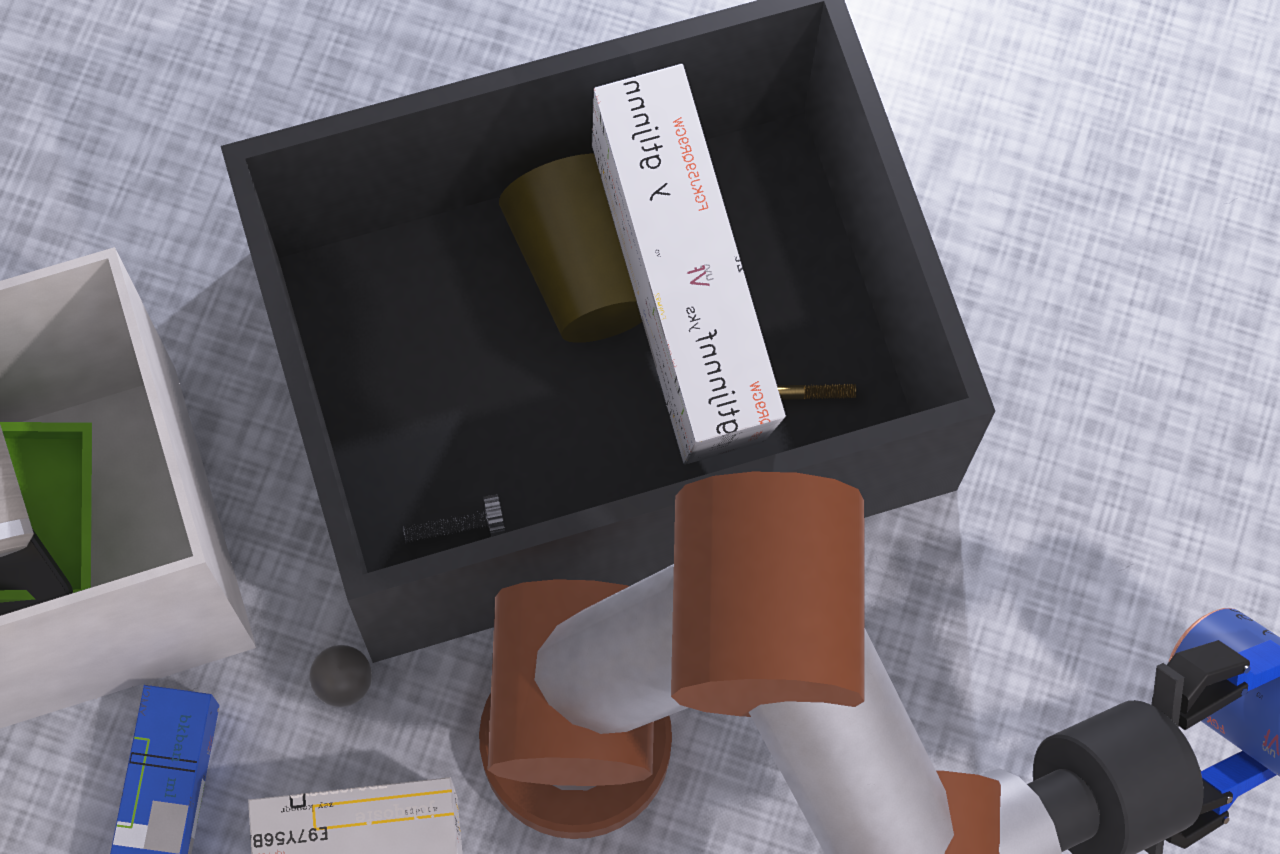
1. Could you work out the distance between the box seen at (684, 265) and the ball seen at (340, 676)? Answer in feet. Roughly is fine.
1 foot
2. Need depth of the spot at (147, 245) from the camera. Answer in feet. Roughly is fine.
6 feet
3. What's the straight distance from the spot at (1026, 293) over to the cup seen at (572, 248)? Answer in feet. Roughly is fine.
1 foot
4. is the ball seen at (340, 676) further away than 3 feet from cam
yes
